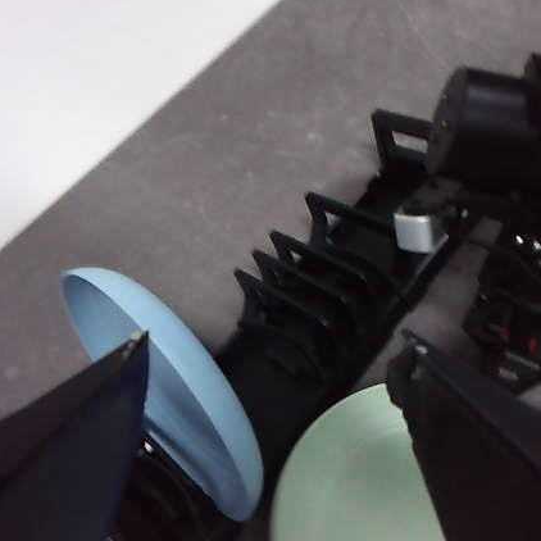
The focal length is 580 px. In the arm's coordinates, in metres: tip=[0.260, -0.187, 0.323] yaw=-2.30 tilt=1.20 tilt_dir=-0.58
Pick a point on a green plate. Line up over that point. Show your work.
Green plate: at (349, 478)
Going straight down, the gripper lands: below the picture
Gap right in the picture ≈ -0.061 m
Gap up in the picture ≈ 0.106 m
Picture right, in the arm's axes = (cos(yaw), sin(yaw)) = (cos(-2.30), sin(-2.30)) = (-0.666, -0.746)
Picture up, in the arm's axes = (-sin(yaw), cos(yaw)) = (0.746, -0.666)
Move = gap right × picture right + gap up × picture up = -0.061 × (-0.666, -0.746) + 0.106 × (0.746, -0.666) = (0.120, -0.025) m
Target = tip + move = (0.260, -0.187) + (0.120, -0.025) = (0.380, -0.212) m
Length of the move = √(0.120² + (-0.025)²) = 0.123 m
Lined up before the move (within 0.02 m)? 0.123 ≥ 0.02, so no
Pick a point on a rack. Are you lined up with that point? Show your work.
Rack: at (341, 272)
Going straight down, the gripper lands: below the picture
Gap right in the picture ≈ -0.030 m
Gap up in the picture ≈ 0.226 m
Picture right, in the arm's axes = (cos(yaw), sin(yaw)) = (cos(-2.30), sin(-2.30)) = (-0.666, -0.746)
Picture up, in the arm's axes = (-sin(yaw), cos(yaw)) = (0.746, -0.666)
Move = gap right × picture right + gap up × picture up = -0.030 × (-0.666, -0.746) + 0.226 × (0.746, -0.666) = (0.189, -0.128) m
Target = tip + move = (0.260, -0.187) + (0.189, -0.128) = (0.449, -0.315) m
Length of the move = √(0.189² + (-0.128)²) = 0.228 m
Lined up (within 0.02 m)? 0.228 ≥ 0.02, so no
